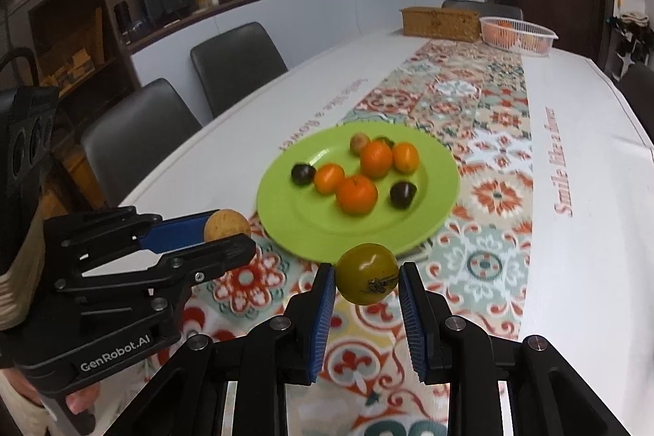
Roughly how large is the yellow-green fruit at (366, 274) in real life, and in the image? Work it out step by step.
Actual span ≈ 2.7 cm
Edge pixels: (347, 250), (385, 296)
Span in the image = √((385 − 347)² + (296 − 250)²) = 60 px
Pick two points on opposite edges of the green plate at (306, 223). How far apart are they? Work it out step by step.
Actual span ≈ 21.4 cm
Edge pixels: (257, 204), (458, 177)
Span in the image = √((458 − 257)² + (204 − 177)²) = 203 px
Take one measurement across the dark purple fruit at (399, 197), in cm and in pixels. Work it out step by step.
Actual span ≈ 2.8 cm
Edge pixels: (395, 207), (407, 181)
Span in the image = √((407 − 395)² + (207 − 181)²) = 29 px
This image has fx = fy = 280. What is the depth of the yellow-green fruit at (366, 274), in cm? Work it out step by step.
Depth = focal length × actual span / span in the image = 280 × 2.7 / 60 = 12.6 cm
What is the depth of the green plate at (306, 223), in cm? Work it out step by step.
Depth = focal length × actual span / span in the image = 280 × 21.4 / 203 = 29.5 cm
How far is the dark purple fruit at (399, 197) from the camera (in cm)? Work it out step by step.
Depth = focal length × actual span / span in the image = 280 × 2.8 / 29 = 27.0 cm
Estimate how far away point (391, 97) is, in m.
0.479
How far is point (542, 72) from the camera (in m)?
0.553
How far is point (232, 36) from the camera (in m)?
0.885
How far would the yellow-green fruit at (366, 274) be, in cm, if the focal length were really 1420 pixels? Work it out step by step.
Depth = focal length × actual span / span in the image = 1420 × 2.7 / 60 = 63.9 cm
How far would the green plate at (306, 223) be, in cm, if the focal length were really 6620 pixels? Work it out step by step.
Depth = focal length × actual span / span in the image = 6620 × 21.4 / 203 = 697.9 cm
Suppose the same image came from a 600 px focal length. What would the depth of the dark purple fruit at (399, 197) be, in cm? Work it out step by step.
Depth = focal length × actual span / span in the image = 600 × 2.8 / 29 = 57.9 cm
